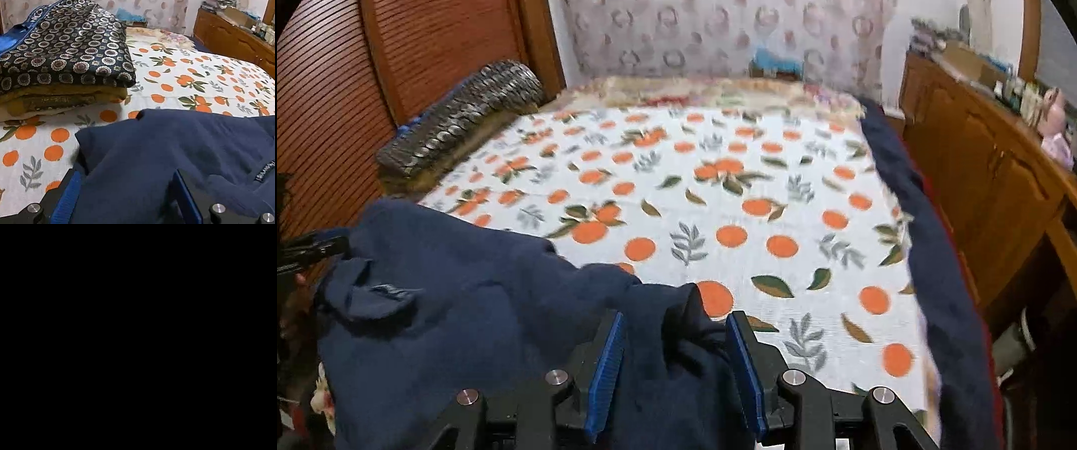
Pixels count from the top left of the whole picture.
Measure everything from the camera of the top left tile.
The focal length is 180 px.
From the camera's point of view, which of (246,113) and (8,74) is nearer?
(8,74)

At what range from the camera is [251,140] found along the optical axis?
195 mm

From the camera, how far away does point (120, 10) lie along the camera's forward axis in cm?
174.6

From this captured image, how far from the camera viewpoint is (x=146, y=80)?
10.59 inches

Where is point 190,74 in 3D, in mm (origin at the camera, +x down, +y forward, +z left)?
(-69, 312, -95)

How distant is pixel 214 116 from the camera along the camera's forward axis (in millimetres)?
202

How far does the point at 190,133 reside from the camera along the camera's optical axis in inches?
6.57

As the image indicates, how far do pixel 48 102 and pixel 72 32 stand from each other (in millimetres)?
110

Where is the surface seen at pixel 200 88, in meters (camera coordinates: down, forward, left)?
(-0.038, 0.280, -0.101)

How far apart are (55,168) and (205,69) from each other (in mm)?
319

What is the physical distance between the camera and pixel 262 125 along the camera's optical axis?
0.739 feet

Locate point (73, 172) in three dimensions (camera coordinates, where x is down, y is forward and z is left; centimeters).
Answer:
(3.8, 10.4, 4.0)

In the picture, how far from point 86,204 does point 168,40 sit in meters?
1.30

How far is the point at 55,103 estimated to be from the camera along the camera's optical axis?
18.1 cm

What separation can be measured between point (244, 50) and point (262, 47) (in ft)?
0.69

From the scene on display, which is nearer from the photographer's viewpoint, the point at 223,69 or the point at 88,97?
the point at 88,97

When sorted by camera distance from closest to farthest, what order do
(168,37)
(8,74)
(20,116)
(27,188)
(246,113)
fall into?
(27,188) → (8,74) → (20,116) → (246,113) → (168,37)

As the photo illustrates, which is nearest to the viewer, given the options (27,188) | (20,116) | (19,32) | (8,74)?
(27,188)

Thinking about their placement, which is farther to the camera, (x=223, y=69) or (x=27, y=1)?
(x=27, y=1)

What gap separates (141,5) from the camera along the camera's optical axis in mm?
1759

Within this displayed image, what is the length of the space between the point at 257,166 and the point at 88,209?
0.18 m

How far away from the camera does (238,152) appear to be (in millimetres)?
172
